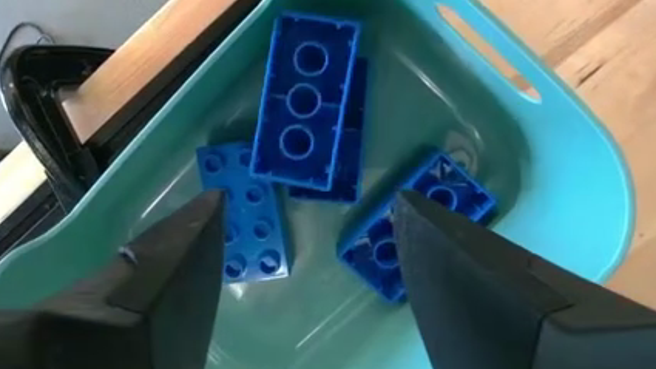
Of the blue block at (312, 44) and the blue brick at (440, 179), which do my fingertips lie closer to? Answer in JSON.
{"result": "blue block"}
